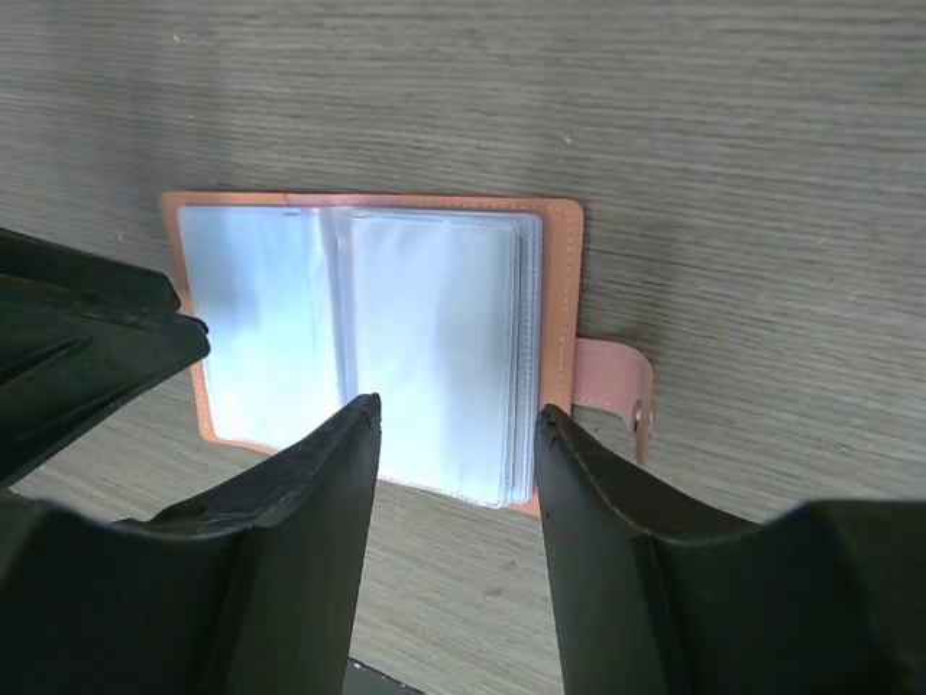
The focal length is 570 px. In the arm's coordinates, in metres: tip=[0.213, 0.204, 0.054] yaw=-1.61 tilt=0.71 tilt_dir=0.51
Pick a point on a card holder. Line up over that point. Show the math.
Card holder: at (605, 375)
Spot straight below the gripper: (502, 375)
Offset right in the image ≈ 0.032 m
Offset up in the image ≈ 0.002 m
Image right, in the arm's axes = (cos(yaw), sin(yaw)) = (cos(-1.61), sin(-1.61)) = (-0.039, -0.999)
Image up, in the arm's axes = (-sin(yaw), cos(yaw)) = (0.999, -0.039)
Move = offset right × image right + offset up × image up = 0.032 × (-0.039, -0.999) + 0.002 × (0.999, -0.039) = (0.001, -0.032) m
Goal = tip + move = (0.213, 0.204) + (0.001, -0.032) = (0.214, 0.172) m
Distance to move = √(0.001² + (-0.032)²) = 0.032 m
Lined up already (within 0.02 m)? 0.032 ≥ 0.02, so no
